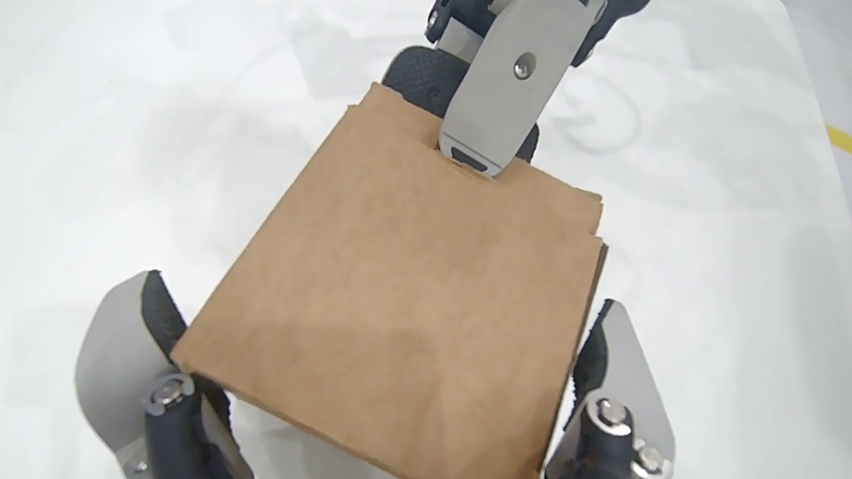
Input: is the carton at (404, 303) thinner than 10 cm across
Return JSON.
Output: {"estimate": true}
